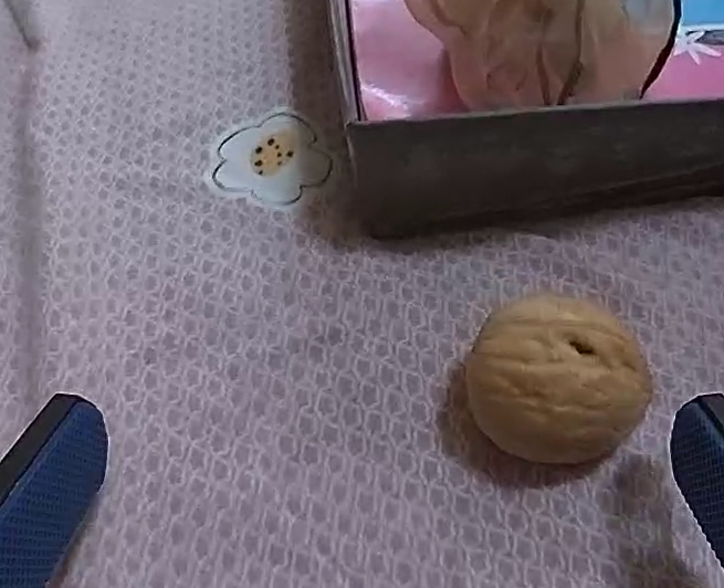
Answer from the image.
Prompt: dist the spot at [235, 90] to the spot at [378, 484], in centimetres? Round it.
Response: Approximately 12 centimetres.

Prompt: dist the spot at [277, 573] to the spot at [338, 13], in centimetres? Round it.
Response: Approximately 14 centimetres.

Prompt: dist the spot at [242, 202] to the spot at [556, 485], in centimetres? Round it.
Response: Approximately 10 centimetres.

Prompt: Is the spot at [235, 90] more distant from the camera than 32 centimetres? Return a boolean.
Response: False

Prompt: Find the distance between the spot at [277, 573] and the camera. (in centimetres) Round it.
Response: Approximately 12 centimetres.

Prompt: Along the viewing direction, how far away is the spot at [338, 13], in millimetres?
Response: Approximately 176 millimetres.

